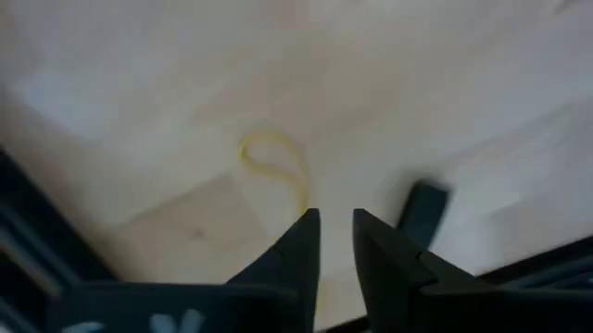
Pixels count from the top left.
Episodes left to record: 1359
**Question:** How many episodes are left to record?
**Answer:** There are 1359 episodes left to record.

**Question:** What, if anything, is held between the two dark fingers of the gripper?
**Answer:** Nothing is visibly held between the two fingers, which have a gap between them.

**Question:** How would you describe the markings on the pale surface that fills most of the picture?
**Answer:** The pale surface has soft, blurry diagonal streaks in slightly lighter and darker tones.

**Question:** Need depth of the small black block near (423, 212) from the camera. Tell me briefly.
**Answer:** Around 17.4 centimetres.

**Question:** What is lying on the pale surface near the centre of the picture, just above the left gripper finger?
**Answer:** It is a thin, yellow, cord-like object with a curved, hooked end.

